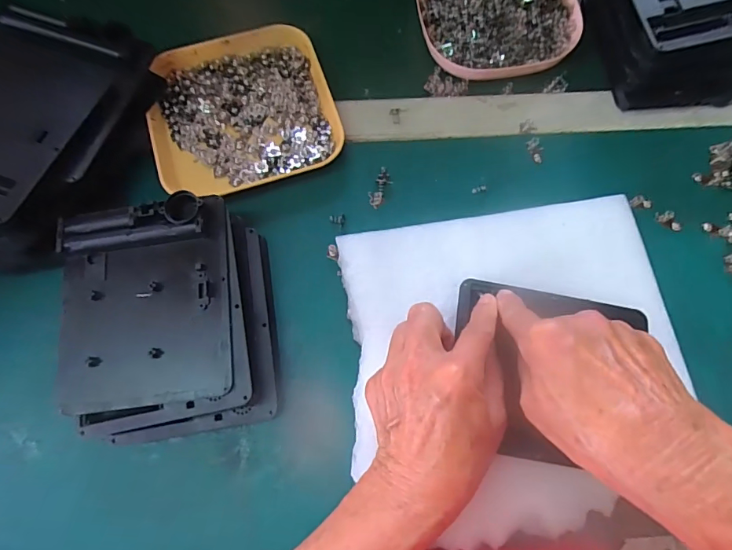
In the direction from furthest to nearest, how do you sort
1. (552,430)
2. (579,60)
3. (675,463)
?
(579,60)
(552,430)
(675,463)

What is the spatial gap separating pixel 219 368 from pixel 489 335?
0.547 feet

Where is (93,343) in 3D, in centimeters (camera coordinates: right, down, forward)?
(-17.4, 4.4, 29.5)

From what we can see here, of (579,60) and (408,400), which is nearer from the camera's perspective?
(408,400)

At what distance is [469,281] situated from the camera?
1.069 ft

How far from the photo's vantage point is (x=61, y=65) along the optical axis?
0.34 m

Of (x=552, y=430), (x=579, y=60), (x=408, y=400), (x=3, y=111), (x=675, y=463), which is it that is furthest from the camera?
(x=579, y=60)

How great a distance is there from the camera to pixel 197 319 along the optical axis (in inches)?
11.63

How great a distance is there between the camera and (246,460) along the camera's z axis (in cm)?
31.4

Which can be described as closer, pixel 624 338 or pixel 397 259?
pixel 624 338

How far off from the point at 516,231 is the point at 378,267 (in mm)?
106

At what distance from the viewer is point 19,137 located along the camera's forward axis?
12.06 inches

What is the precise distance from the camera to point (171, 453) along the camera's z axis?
31.6cm

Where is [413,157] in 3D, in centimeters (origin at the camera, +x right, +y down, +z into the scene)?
(3.9, -9.6, 37.8)

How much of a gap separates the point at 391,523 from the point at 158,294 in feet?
0.66

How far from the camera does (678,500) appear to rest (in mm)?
197

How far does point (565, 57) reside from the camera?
38.9 centimetres

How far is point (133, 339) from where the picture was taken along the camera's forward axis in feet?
0.97

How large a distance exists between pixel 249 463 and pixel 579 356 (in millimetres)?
222

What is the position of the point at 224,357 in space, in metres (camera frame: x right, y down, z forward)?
(-0.088, 0.052, 0.287)

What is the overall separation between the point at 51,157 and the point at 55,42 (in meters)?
0.10

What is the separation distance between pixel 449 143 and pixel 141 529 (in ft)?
1.19
